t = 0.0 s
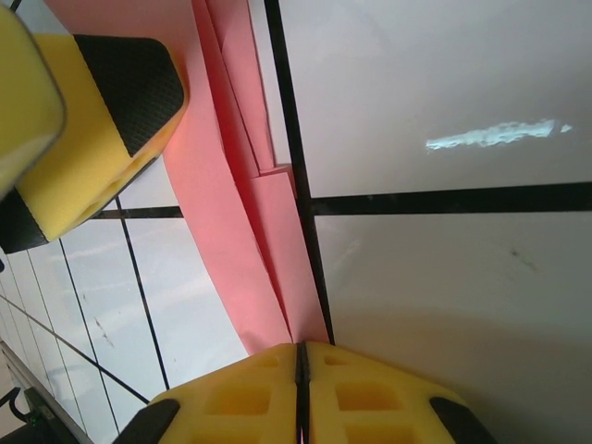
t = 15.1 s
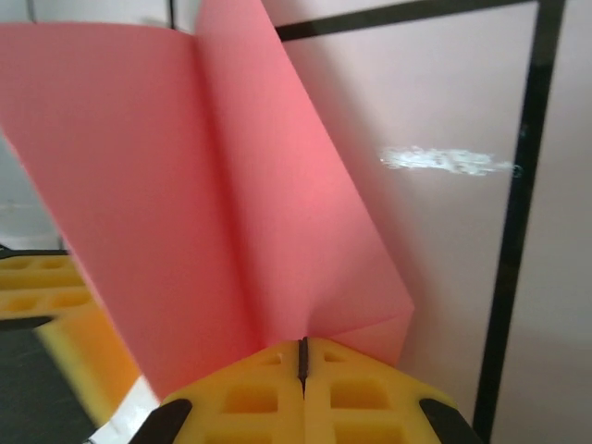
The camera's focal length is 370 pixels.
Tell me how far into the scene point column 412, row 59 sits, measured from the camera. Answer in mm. About 75 millimeters.
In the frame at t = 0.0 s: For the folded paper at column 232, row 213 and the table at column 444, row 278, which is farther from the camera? The folded paper.
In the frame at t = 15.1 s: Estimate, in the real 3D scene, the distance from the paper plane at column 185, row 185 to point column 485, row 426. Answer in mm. Somewhere around 92 millimeters.
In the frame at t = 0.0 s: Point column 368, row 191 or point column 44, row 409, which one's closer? Point column 368, row 191 is closer to the camera.
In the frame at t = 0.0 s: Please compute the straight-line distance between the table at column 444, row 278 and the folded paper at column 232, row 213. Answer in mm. That's roughly 56 millimeters.
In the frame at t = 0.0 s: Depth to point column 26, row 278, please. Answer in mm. Point column 26, row 278 sits about 323 millimeters away.
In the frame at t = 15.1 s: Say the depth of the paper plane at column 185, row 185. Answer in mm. That's 98 millimeters.
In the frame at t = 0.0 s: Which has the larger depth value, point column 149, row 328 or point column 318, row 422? Point column 149, row 328, I'd say.
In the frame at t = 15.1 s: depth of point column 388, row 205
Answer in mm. Approximately 83 millimeters.
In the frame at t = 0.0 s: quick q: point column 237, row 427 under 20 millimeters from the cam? no
